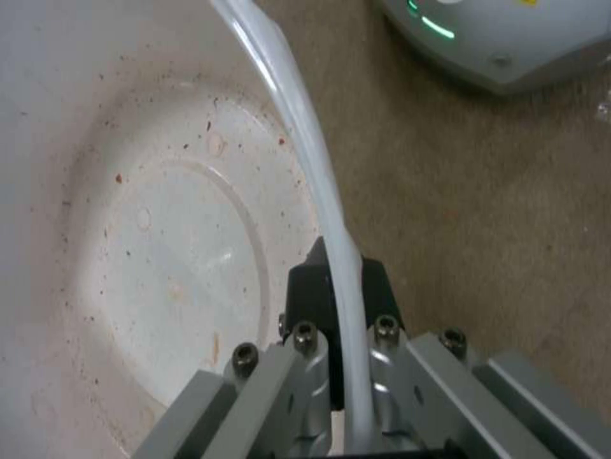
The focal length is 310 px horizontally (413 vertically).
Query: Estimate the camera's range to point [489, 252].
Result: Approximately 24.9 in.
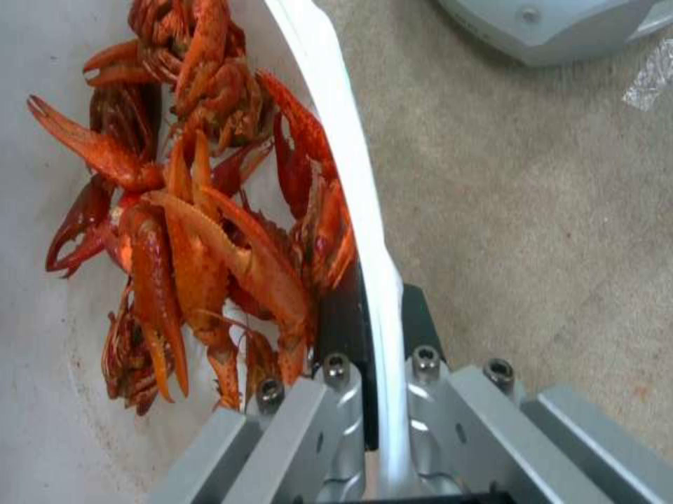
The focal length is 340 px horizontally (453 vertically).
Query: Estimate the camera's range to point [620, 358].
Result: Approximately 23.9 in.
